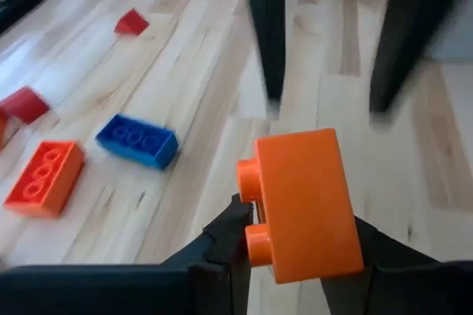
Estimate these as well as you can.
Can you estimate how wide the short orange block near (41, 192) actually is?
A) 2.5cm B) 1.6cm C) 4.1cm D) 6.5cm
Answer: C
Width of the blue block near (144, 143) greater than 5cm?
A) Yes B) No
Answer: B
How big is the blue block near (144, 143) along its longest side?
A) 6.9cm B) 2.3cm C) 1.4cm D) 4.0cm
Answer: A
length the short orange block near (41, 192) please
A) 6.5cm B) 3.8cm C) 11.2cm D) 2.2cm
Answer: A
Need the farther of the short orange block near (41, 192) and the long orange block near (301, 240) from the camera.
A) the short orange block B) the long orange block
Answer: A
